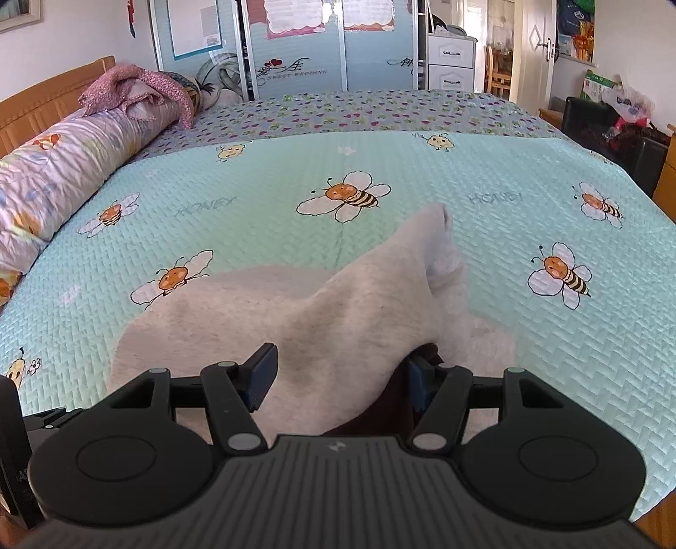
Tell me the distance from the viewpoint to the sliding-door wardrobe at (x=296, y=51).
Approx. 1804 millimeters
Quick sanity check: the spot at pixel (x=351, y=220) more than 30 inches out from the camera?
No
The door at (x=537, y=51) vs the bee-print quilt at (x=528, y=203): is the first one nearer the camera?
No
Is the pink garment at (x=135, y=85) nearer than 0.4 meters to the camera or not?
No
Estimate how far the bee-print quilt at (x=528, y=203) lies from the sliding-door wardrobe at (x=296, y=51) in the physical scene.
Approx. 2059 millimeters
